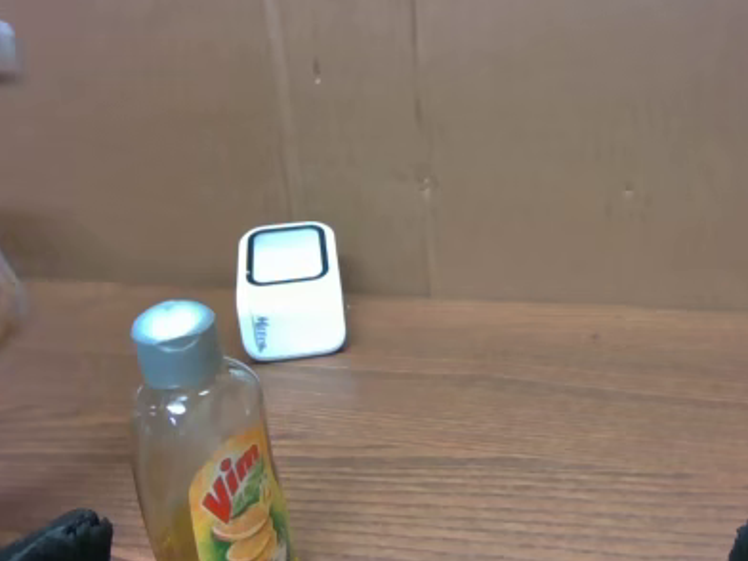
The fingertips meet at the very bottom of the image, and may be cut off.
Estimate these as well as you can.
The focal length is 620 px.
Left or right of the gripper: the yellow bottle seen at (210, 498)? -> Left
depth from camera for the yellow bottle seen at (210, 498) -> 25.1cm
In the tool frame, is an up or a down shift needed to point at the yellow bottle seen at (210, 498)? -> Down
